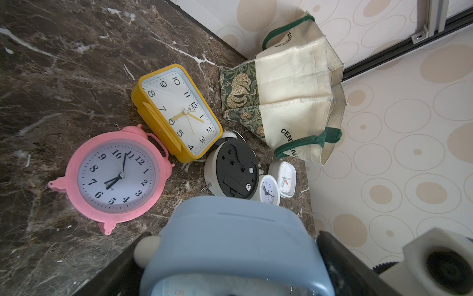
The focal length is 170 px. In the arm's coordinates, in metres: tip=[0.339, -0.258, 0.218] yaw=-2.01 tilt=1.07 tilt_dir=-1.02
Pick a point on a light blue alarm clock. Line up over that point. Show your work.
Light blue alarm clock: at (220, 262)
Spot straight below the gripper: (131, 224)
Offset right in the image ≈ -0.026 m (measured parallel to the ground, though from here the point appears right of the landing spot)
Offset up in the image ≈ -0.002 m
Image right, in the arm's axes = (cos(yaw), sin(yaw)) = (cos(-2.01), sin(-2.01)) = (-0.425, -0.905)
Image up, in the arm's axes = (-sin(yaw), cos(yaw)) = (0.905, -0.425)
Move = offset right × image right + offset up × image up = -0.026 × (-0.425, -0.905) + (-0.002) × (0.905, -0.425) = (0.009, 0.024) m
Goal = tip + move = (0.339, -0.258) + (0.009, 0.024) = (0.348, -0.234) m
Distance to move = √(0.009² + 0.024²) = 0.026 m
Lined up already (within 0.02 m)? 0.026 ≥ 0.02, so no
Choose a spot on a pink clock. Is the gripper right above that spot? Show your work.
Pink clock: at (119, 170)
Spot straight below the gripper: (131, 224)
Offset right in the image ≈ -0.033 m
Offset up in the image ≈ 0.063 m
Image right, in the arm's axes = (cos(yaw), sin(yaw)) = (cos(-2.01), sin(-2.01)) = (-0.425, -0.905)
Image up, in the arm's axes = (-sin(yaw), cos(yaw)) = (0.905, -0.425)
Move = offset right × image right + offset up × image up = -0.033 × (-0.425, -0.905) + 0.063 × (0.905, -0.425) = (0.071, 0.003) m
Goal = tip + move = (0.339, -0.258) + (0.071, 0.003) = (0.410, -0.255) m
Distance to move = √(0.071² + 0.003²) = 0.071 m
Lined up (within 0.02 m)? 0.071 ≥ 0.02, so no
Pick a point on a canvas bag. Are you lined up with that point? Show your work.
Canvas bag: at (283, 96)
Spot straight below the gripper: (131, 224)
Offset right in the image ≈ 0.212 m
Offset up in the image ≈ 0.236 m
Image right, in the arm's axes = (cos(yaw), sin(yaw)) = (cos(-2.01), sin(-2.01)) = (-0.425, -0.905)
Image up, in the arm's axes = (-sin(yaw), cos(yaw)) = (0.905, -0.425)
Move = offset right × image right + offset up × image up = 0.212 × (-0.425, -0.905) + 0.236 × (0.905, -0.425) = (0.123, -0.292) m
Goal = tip + move = (0.339, -0.258) + (0.123, -0.292) = (0.462, -0.550) m
Distance to move = √(0.123² + (-0.292)²) = 0.317 m
Lined up (within 0.02 m)? 0.317 ≥ 0.02, so no
